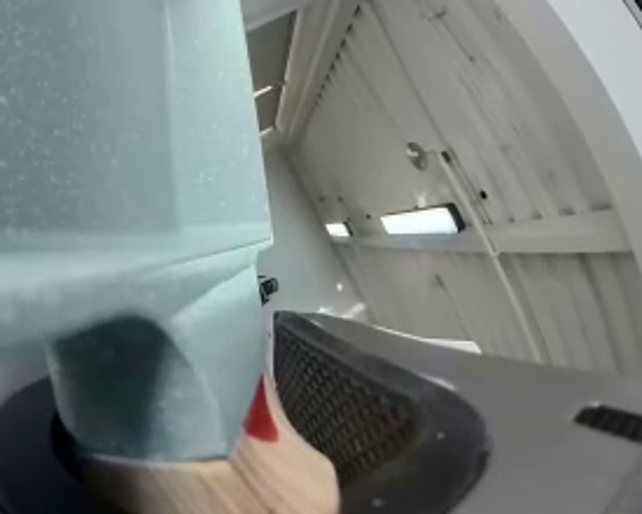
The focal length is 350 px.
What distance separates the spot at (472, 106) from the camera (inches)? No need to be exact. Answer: 76 in
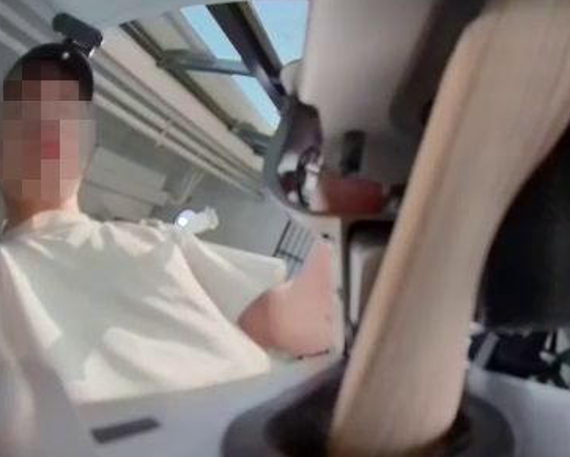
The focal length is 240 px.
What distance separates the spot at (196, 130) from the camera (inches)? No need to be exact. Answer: 161 in
